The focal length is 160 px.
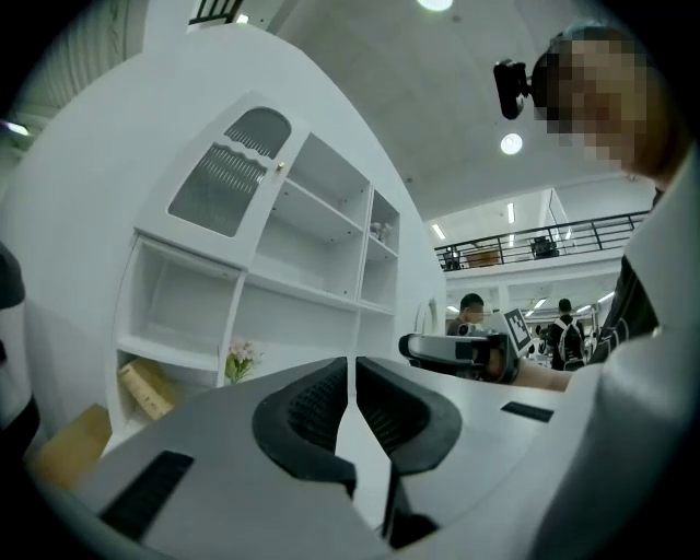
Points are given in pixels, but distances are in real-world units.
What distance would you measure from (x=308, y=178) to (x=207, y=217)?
2.153ft

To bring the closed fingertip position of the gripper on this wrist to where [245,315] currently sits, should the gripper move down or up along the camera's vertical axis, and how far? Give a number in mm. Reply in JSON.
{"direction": "down", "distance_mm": 90}

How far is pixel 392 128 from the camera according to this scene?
136.33 inches

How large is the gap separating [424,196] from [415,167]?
98.2 cm

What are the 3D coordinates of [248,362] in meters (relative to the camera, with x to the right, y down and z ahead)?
(-0.350, 0.292, 0.487)

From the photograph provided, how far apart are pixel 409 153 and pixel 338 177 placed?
188.24 inches

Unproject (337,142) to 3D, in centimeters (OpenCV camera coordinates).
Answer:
(-9.1, -102.1, 102.9)

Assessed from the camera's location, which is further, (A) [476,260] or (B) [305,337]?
(A) [476,260]

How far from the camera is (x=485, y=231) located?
182.79 inches

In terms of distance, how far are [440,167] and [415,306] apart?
4954 mm

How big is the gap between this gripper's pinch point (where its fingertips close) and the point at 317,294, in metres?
0.462

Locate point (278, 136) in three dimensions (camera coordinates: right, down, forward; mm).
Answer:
(-251, -505, 448)

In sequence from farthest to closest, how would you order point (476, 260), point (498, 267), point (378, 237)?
point (476, 260)
point (498, 267)
point (378, 237)

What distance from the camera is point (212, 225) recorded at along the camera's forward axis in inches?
12.92

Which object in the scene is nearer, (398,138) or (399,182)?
(399,182)

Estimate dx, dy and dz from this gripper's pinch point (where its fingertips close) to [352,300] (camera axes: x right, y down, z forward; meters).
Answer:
(0.004, 0.032, 0.543)

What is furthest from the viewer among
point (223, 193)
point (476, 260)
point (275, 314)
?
point (476, 260)

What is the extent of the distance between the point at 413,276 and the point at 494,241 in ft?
13.669

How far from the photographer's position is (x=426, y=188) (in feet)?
15.302

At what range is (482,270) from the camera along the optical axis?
11.866ft

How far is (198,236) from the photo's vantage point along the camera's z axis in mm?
298

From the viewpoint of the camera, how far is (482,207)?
417.4 cm

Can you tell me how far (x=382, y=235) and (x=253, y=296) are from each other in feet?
2.214

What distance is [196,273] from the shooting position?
0.461m

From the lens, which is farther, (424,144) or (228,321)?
(424,144)

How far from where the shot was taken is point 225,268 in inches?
14.13

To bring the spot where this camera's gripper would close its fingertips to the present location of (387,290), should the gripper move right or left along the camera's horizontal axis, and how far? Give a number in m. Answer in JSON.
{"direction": "right", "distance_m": 0.200}
